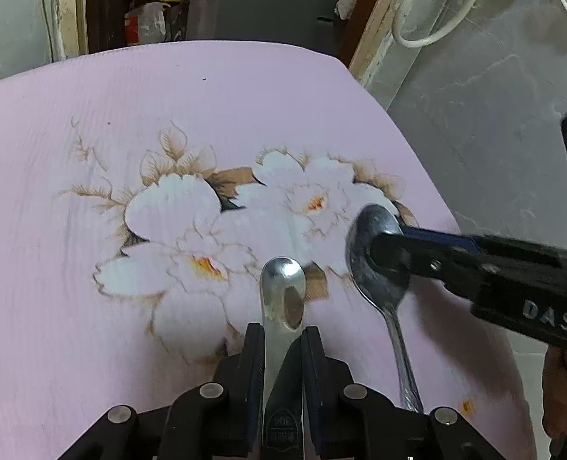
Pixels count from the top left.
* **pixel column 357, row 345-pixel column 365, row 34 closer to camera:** Pixel column 357, row 345
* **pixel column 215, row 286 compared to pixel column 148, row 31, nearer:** Pixel column 215, row 286
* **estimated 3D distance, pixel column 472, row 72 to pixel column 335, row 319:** 69.5 cm
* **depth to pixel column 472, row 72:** 51.8 cm
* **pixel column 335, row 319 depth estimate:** 13.5 cm
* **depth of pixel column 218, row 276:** 13.5 cm
